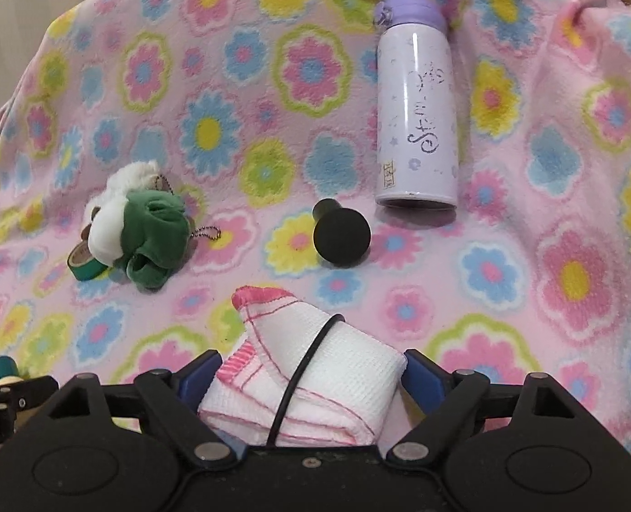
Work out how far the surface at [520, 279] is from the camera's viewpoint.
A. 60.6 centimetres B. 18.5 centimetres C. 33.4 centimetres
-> B
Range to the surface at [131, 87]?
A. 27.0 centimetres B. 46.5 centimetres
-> A
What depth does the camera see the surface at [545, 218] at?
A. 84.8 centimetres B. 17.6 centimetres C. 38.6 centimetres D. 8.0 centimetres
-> B
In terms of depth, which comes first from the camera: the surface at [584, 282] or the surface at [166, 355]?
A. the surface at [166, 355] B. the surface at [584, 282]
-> B
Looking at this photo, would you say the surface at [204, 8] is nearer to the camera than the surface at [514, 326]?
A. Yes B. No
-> B
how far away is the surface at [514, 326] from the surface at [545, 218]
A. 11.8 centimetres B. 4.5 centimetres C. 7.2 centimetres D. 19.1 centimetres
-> C
